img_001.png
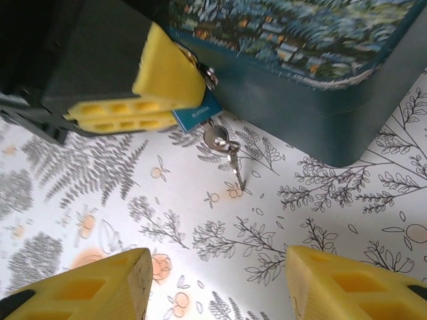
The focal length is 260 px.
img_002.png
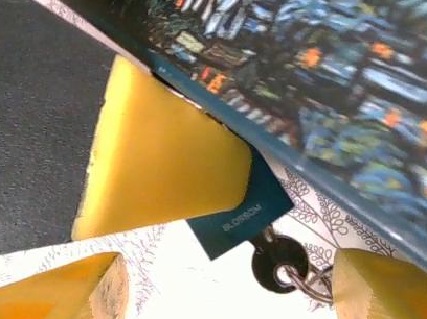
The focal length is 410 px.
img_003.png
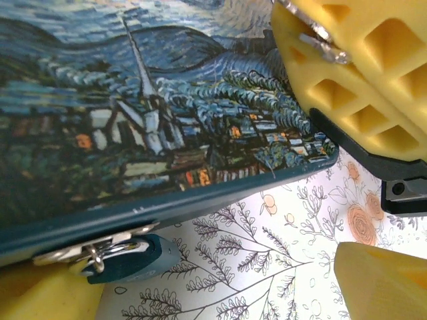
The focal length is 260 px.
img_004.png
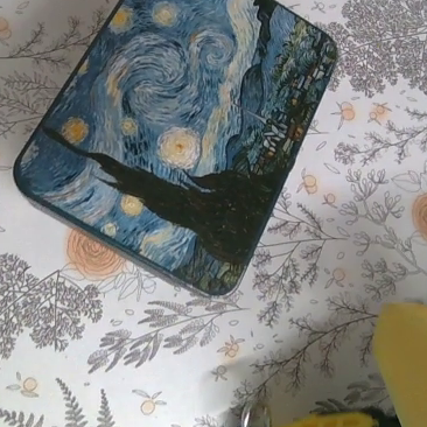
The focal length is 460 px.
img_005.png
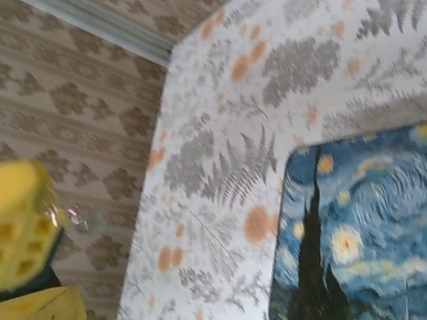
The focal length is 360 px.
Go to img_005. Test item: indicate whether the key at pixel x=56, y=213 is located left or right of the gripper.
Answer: left
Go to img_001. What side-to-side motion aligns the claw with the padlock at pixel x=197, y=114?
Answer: My estimate is 0.010 m to the left.
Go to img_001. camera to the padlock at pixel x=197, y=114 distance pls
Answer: Somewhere near 0.137 m.
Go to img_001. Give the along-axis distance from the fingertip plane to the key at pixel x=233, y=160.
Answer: Roughly 0.075 m.
